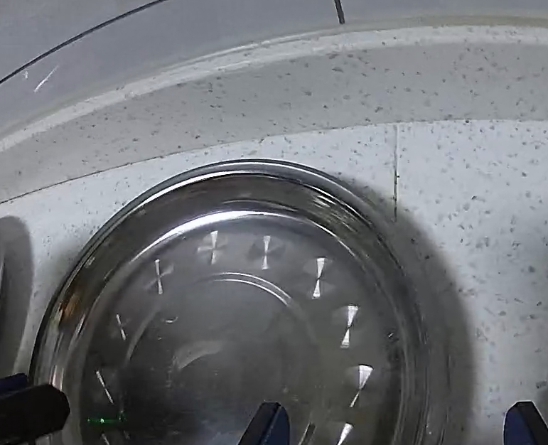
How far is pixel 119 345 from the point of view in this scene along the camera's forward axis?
18.6 centimetres

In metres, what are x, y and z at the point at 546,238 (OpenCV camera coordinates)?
(0.102, 0.003, 0.142)

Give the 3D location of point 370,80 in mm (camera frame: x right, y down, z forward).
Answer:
(41, -66, 191)

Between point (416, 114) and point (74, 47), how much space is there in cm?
18.9

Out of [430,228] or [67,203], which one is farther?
[67,203]

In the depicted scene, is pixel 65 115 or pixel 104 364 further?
pixel 65 115

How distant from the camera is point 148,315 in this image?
0.617ft

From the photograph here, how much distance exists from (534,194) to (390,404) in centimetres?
10.3

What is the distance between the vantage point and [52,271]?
0.770 feet

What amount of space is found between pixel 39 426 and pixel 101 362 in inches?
2.28

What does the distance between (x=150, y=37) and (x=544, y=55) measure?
18.9 centimetres

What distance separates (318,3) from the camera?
0.183 m

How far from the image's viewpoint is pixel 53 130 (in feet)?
0.819

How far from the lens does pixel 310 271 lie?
0.170 meters

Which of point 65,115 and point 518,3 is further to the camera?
point 65,115

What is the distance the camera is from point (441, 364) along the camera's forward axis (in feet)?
0.428

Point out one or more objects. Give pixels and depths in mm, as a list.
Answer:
- raised counter ledge (389, 70): 184 mm

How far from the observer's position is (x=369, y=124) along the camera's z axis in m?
0.204
